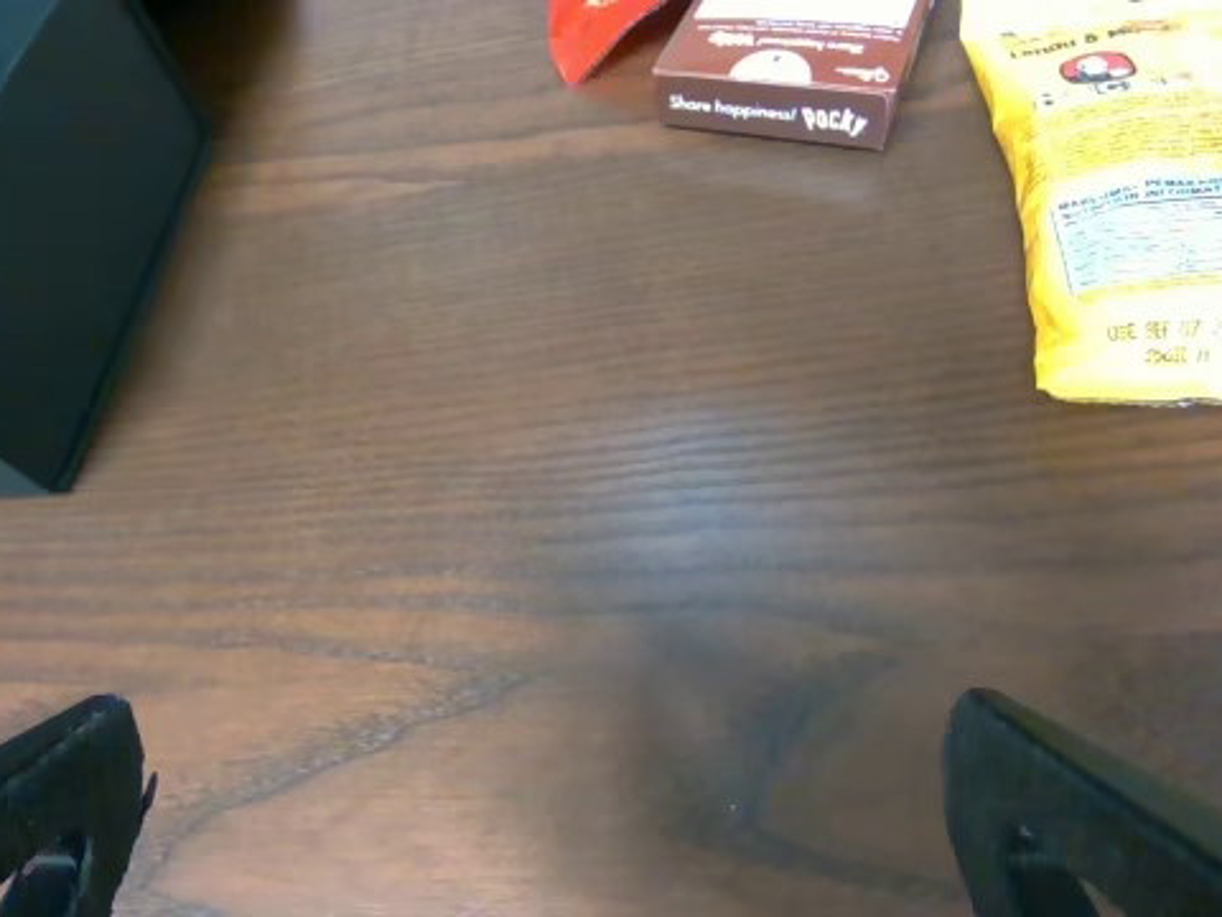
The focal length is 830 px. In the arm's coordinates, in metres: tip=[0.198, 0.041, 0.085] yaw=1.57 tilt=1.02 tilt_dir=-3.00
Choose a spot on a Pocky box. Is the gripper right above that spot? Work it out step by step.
Pocky box: pixel (793, 59)
Going straight down, the gripper lands at: (630, 864)
Offset right in the image ≈ 0.068 m
Offset up in the image ≈ 0.220 m
Image right, in the arm's axes = (cos(yaw), sin(yaw)) = (cos(1.57), sin(1.57)) = (0.001, 1.000)
Image up, in the arm's axes = (-sin(yaw), cos(yaw)) = (-1.000, 0.001)
Move = offset right · image right + offset up · image up = 0.068 · (0.001, 1.000) + 0.220 · (-1.000, 0.001) = (-0.220, 0.068) m
New position = tip + move = (0.198, 0.041) + (-0.220, 0.068) = (-0.022, 0.109) m
Length of the move = √((-0.220)² + 0.068²) = 0.230 m
Lined up (within 0.02 m)? 0.230 ≥ 0.02, so no
